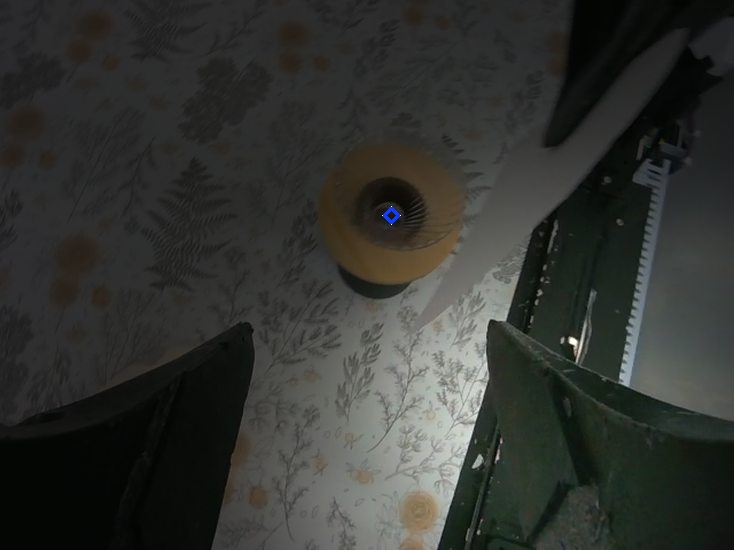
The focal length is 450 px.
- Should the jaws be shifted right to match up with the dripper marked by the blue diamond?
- yes
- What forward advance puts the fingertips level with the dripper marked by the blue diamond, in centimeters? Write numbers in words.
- twenty centimetres
